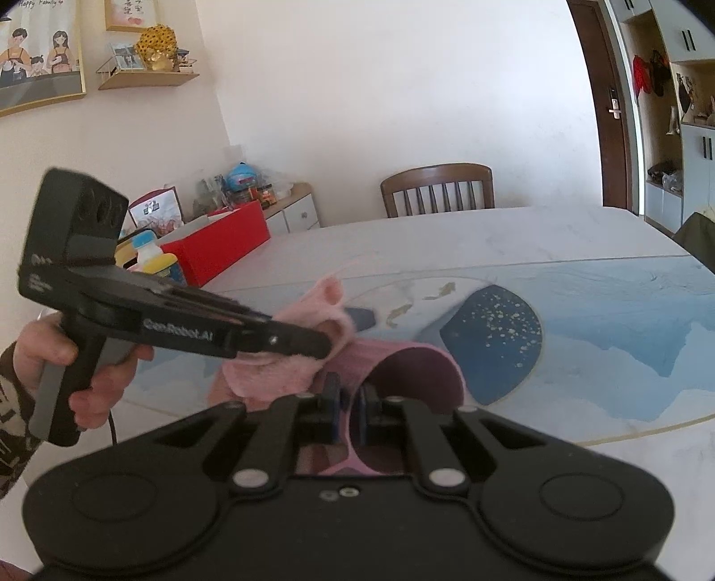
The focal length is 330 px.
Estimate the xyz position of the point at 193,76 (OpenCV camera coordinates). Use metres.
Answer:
(-0.668, -0.961, 1.037)

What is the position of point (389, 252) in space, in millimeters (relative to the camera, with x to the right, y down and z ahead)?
(62, -89, 561)

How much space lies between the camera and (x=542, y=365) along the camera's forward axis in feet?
0.81

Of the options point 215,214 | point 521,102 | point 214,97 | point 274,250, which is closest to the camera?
point 274,250

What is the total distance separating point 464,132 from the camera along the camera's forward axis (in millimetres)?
1162

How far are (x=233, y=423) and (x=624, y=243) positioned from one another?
57.1 cm

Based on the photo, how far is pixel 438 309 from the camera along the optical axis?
1.202 feet

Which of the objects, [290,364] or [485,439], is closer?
[485,439]

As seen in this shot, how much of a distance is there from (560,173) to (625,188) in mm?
1968

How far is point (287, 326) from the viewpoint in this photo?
0.639 ft

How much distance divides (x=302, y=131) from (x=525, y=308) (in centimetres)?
131.9

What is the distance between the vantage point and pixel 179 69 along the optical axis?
950 millimetres

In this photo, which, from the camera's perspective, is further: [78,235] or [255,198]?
[255,198]

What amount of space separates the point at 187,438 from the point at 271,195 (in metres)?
1.32

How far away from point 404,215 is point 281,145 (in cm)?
64.2

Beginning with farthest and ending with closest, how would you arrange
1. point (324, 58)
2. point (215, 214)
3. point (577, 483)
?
1. point (324, 58)
2. point (215, 214)
3. point (577, 483)

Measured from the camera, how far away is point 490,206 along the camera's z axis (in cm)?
121.0

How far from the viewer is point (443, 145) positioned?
1.21 meters

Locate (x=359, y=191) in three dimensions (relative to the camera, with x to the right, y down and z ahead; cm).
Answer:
(2.9, -49.4, 139.9)

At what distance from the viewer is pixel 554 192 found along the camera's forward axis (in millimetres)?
1168

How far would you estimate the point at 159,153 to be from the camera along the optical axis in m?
1.03

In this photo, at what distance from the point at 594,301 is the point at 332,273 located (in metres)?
0.39

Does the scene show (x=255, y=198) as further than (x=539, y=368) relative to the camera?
Yes
